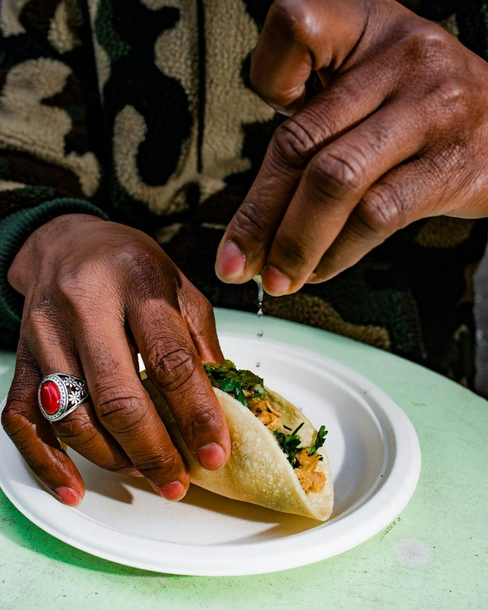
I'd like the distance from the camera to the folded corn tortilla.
Approx. 42.2 cm.

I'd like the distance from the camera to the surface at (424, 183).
Approx. 36.1 cm.

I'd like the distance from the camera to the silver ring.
Approx. 38.4 cm.

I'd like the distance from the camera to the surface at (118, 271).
Approx. 41.5 cm.

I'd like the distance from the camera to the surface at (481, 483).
Approx. 42.2 cm.

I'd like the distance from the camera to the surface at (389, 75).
Approx. 36.0 cm.

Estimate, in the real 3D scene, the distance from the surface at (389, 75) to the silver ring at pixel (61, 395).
Approx. 20.3 cm.

